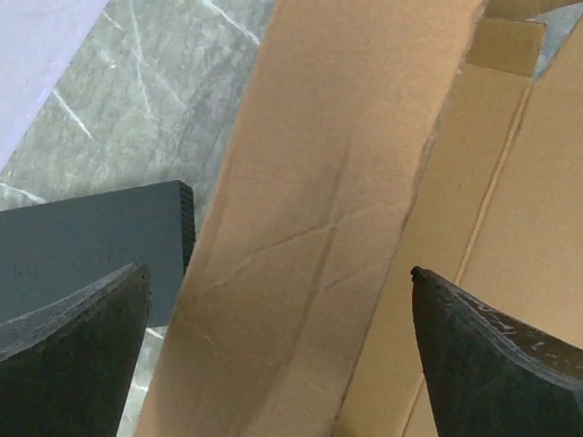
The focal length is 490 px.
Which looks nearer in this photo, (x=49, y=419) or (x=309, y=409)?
(x=49, y=419)

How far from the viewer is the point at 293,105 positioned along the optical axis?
5.17 inches

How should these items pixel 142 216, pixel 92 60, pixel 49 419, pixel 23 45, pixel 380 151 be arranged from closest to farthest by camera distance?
pixel 49 419 → pixel 380 151 → pixel 142 216 → pixel 23 45 → pixel 92 60

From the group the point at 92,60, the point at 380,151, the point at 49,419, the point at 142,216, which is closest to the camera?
the point at 49,419

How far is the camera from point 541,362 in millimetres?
77

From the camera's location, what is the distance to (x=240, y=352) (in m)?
0.132

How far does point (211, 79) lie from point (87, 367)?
0.320m

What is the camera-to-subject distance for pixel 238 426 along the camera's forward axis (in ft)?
0.431

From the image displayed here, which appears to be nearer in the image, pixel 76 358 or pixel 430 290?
pixel 76 358

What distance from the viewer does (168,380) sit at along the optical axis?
137 mm

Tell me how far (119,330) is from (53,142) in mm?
340

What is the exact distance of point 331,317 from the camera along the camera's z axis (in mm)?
125

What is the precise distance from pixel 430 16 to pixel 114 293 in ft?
0.336

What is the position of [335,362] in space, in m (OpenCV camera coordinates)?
(0.011, 0.037, 0.125)

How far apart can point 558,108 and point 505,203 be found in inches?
2.49

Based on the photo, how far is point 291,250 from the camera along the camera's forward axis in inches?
5.08

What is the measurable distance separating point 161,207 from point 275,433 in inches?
9.56

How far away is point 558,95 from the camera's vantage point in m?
0.284

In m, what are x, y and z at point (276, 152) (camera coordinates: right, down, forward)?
(-0.004, -0.018, 0.133)

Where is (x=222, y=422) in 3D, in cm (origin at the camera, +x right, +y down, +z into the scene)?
(-1.9, 5.5, 13.3)

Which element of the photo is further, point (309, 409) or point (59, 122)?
point (59, 122)

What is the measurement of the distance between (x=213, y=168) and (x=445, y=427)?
0.290m

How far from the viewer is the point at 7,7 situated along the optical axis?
0.367 m
